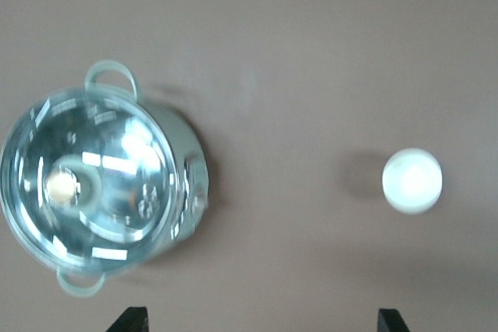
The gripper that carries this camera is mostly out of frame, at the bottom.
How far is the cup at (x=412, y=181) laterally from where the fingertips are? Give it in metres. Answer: Looks like 0.180 m right.
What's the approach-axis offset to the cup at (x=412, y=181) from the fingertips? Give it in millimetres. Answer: About 372 mm along the axis.
